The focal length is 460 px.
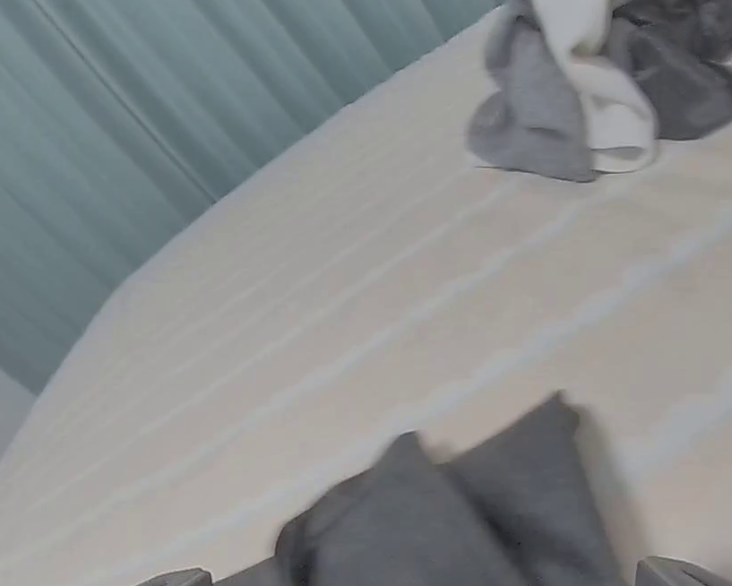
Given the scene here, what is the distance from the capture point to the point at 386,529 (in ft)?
0.550

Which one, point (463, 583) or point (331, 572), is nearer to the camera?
point (463, 583)

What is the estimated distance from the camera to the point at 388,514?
0.563ft

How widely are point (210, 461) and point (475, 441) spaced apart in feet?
0.686

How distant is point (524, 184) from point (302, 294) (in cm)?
21.7

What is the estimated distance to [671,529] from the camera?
0.379 ft

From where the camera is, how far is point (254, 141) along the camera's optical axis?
1.618 m

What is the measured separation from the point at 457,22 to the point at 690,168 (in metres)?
1.432

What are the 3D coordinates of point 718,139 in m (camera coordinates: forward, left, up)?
(0.230, -0.210, 0.099)

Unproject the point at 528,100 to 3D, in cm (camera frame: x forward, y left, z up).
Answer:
(31.2, -11.4, 14.0)

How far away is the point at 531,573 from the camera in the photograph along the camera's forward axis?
129 mm

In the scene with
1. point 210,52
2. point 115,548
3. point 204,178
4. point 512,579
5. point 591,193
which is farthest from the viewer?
point 204,178

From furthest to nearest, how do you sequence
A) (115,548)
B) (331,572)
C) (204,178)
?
(204,178), (115,548), (331,572)

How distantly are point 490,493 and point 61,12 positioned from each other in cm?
198.6

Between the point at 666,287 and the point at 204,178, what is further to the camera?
the point at 204,178

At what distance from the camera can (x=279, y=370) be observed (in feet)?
1.137

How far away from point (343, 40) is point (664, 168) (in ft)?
4.722

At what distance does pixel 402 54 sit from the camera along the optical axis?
1.460 metres

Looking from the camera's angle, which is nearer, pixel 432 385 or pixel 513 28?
pixel 432 385

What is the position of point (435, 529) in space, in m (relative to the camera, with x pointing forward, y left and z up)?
(0.156, -0.025, -0.087)

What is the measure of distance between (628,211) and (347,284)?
0.724 ft

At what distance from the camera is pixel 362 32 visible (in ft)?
4.697

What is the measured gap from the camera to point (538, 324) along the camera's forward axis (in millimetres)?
219
